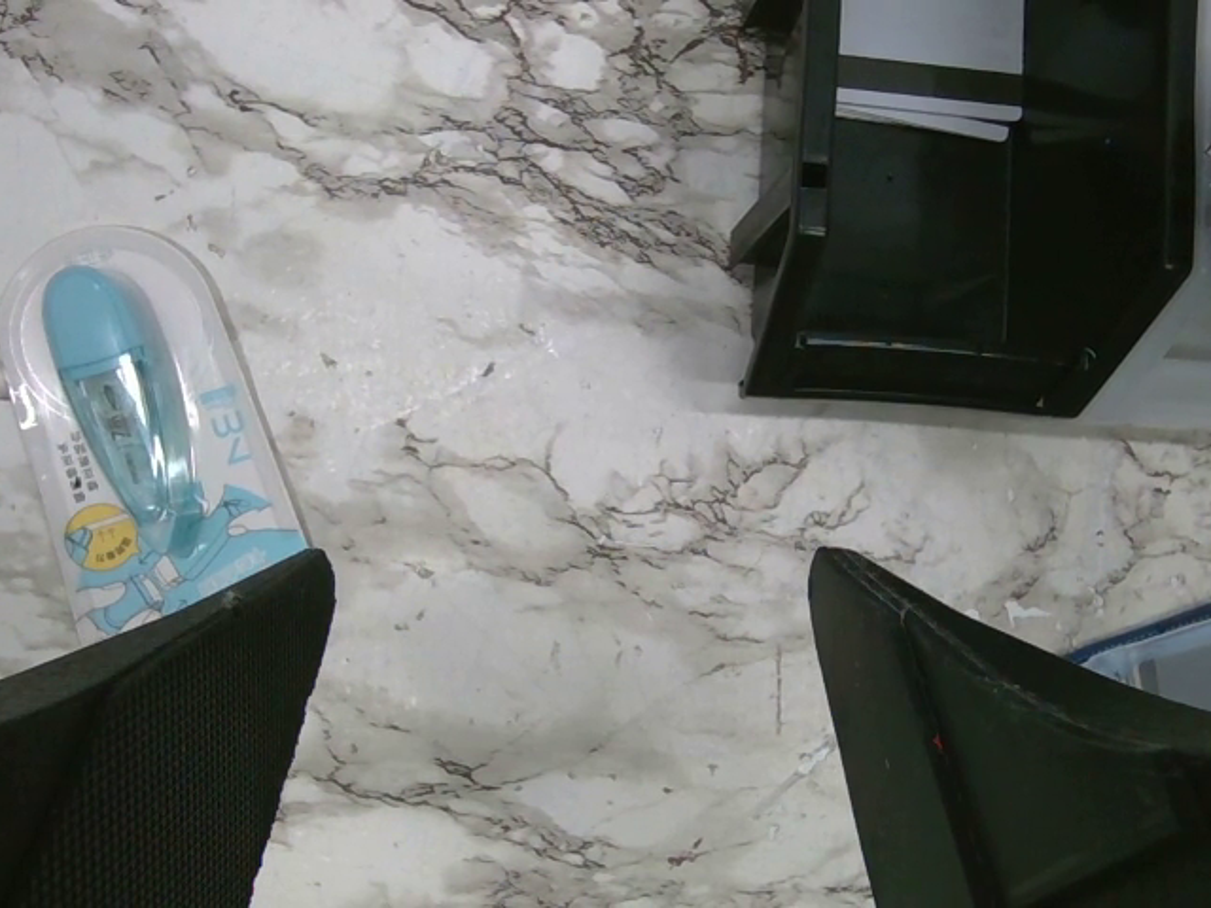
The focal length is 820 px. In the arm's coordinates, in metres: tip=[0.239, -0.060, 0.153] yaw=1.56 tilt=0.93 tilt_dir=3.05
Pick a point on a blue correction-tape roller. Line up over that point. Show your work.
Blue correction-tape roller: pixel (144, 436)
Going straight down, the gripper lands at: (545, 538)
Offset right in the image ≈ -0.129 m
Offset up in the image ≈ 0.035 m
Image right, in the arm's axes = (cos(yaw), sin(yaw)) = (cos(1.56), sin(1.56)) = (0.011, 1.000)
Image up, in the arm's axes = (-sin(yaw), cos(yaw)) = (-1.000, 0.011)
Move = offset right × image right + offset up × image up = -0.129 × (0.011, 1.000) + 0.035 × (-1.000, 0.011) = (-0.036, -0.129) m
Goal = tip + move = (0.239, -0.060) + (-0.036, -0.129) = (0.203, -0.189) m
Distance to move = √((-0.036)² + (-0.129)²) = 0.134 m
Already lined up (within 0.02 m)? 0.134 ≥ 0.02, so no
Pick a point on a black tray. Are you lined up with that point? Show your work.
Black tray: pixel (975, 210)
Going straight down, the gripper lands at: (545, 538)
Offset right in the image ≈ 0.163 m
Offset up in the image ≈ 0.123 m
Image right, in the arm's axes = (cos(yaw), sin(yaw)) = (cos(1.56), sin(1.56)) = (0.011, 1.000)
Image up, in the arm's axes = (-sin(yaw), cos(yaw)) = (-1.000, 0.011)
Move = offset right × image right + offset up × image up = 0.163 × (0.011, 1.000) + 0.123 × (-1.000, 0.011) = (-0.121, 0.164) m
Goal = tip + move = (0.239, -0.060) + (-0.121, 0.164) = (0.118, 0.104) m
Distance to move = √((-0.121)² + 0.164²) = 0.204 m
Lined up (within 0.02 m)? 0.204 ≥ 0.02, so no
